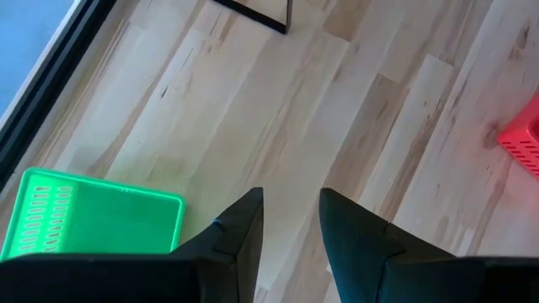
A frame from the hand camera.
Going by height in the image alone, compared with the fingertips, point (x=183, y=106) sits higher.
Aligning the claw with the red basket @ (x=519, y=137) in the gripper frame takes 24.0 centimetres to the right and 2.2 centimetres down.
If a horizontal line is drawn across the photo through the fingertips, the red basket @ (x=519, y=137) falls above it.
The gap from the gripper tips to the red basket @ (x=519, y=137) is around 29.4 centimetres.
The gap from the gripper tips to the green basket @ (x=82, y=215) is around 29.6 centimetres.
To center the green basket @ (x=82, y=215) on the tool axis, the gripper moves 22.1 centimetres to the left and 11.2 centimetres down.
